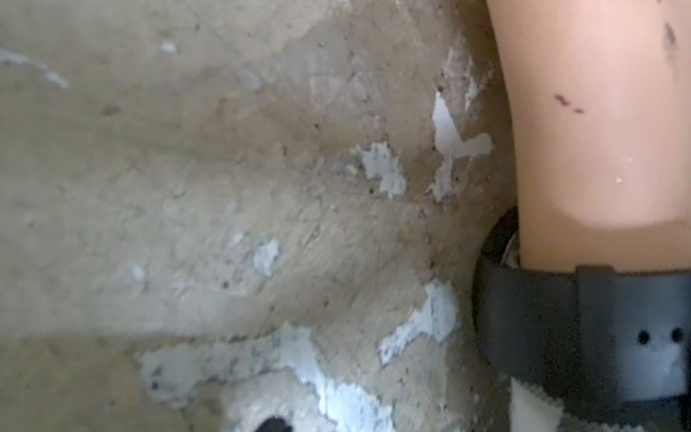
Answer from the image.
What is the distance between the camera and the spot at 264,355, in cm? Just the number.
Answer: 11.9
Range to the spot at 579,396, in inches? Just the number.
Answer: 4.3
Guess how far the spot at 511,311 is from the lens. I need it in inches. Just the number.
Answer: 4.8
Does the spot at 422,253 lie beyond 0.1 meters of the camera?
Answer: yep
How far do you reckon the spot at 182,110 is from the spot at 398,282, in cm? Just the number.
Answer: 5.7
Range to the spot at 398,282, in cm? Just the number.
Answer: 13.4
